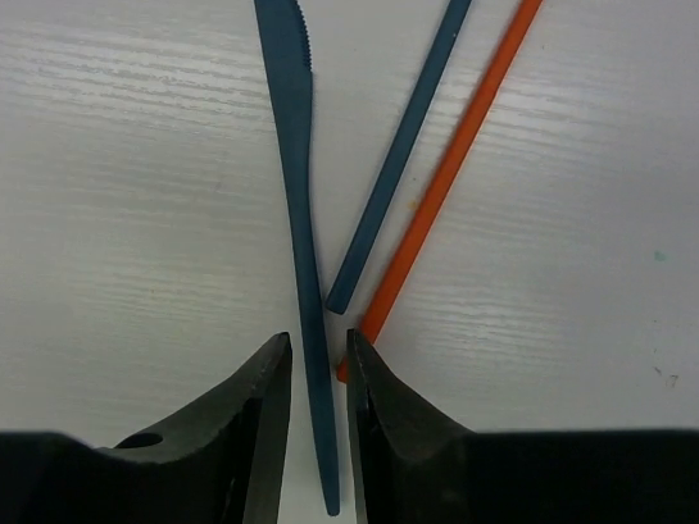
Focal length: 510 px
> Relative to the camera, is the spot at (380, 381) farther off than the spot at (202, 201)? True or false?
false
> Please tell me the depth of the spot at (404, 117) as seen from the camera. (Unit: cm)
15.4 cm
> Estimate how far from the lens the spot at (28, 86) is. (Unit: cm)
15.5 cm
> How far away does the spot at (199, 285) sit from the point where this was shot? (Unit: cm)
16.8 cm
